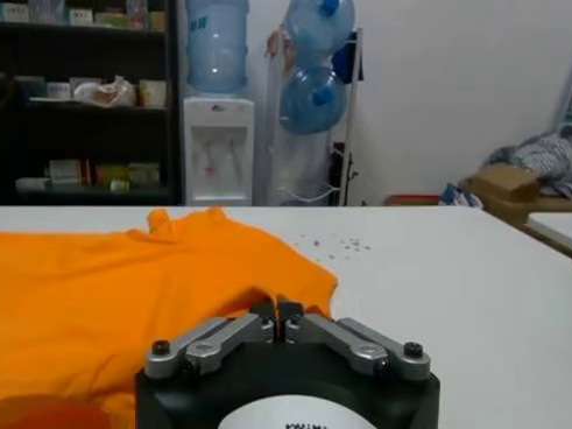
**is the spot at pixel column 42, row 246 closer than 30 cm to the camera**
No

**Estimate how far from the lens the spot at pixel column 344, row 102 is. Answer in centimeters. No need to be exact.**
Looks like 159 cm.

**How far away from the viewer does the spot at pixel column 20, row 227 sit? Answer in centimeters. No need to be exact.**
The camera is 52 cm from the spot at pixel column 20, row 227.

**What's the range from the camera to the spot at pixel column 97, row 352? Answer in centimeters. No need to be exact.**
Approximately 29 cm.

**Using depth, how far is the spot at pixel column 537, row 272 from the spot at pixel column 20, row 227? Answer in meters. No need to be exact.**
Roughly 0.70 m in a straight line.

